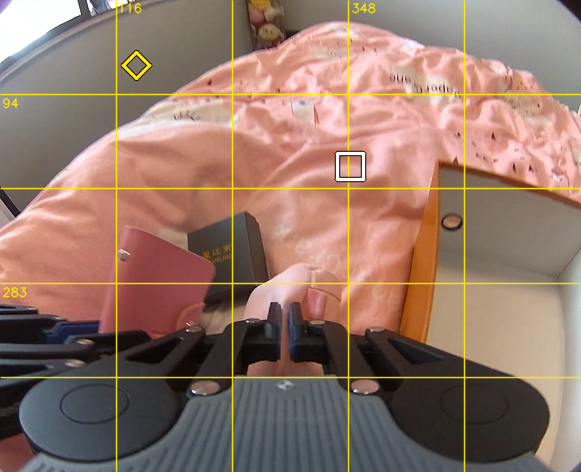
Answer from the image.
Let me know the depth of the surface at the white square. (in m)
Approximately 0.298 m.
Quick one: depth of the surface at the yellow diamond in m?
It's 1.029 m away.
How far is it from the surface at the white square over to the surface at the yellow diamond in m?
That's roughly 1.401 m.
